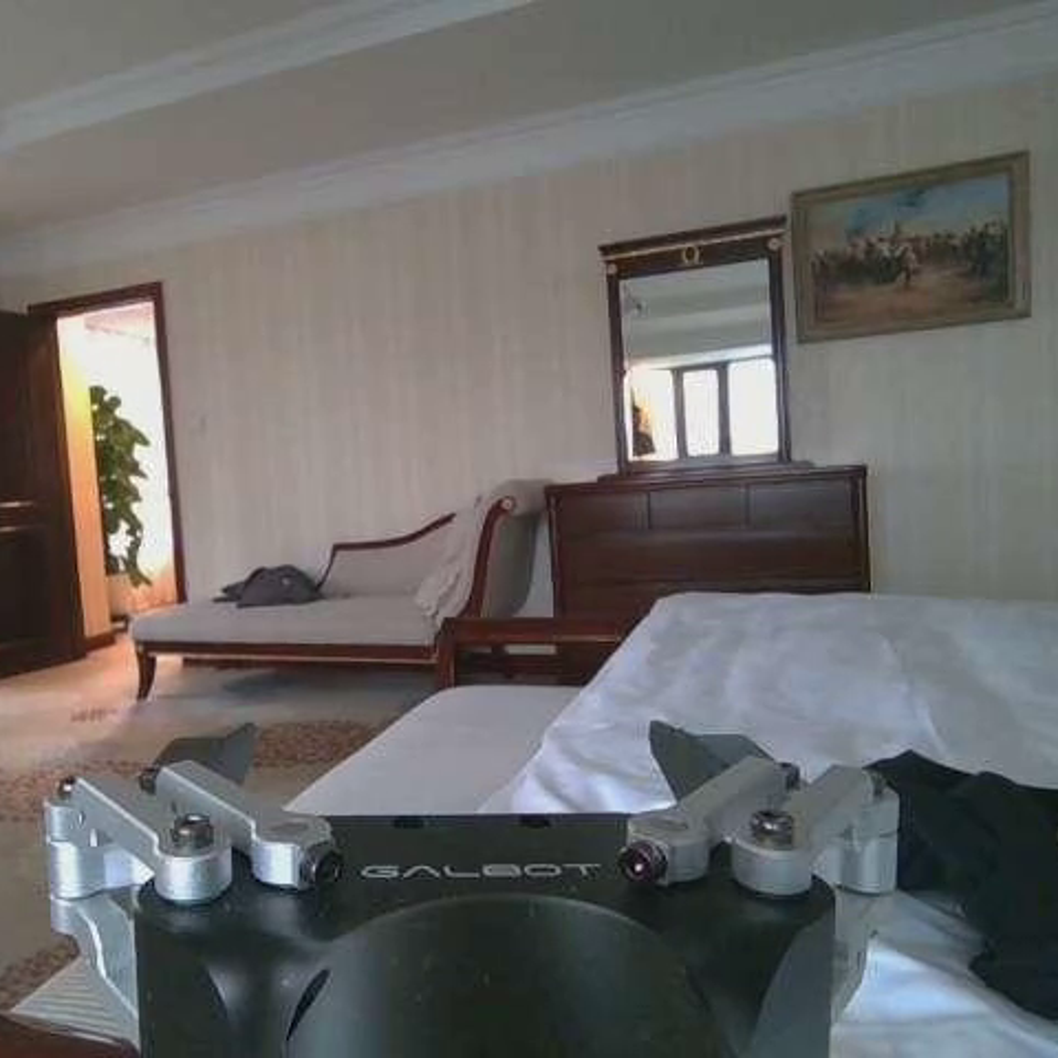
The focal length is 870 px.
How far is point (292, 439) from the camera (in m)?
4.392
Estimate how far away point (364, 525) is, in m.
4.295
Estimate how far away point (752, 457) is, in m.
3.608
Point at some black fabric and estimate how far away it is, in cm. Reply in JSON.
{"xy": [274, 585], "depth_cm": 413.8}
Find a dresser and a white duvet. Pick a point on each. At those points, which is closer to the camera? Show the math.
Dresser: at (635, 538), depth ≈ 338.4 cm
White duvet: at (832, 677), depth ≈ 113.2 cm
Comparison: 113.2 < 338.4
Closer: white duvet
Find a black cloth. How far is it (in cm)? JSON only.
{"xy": [1012, 849], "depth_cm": 53.3}
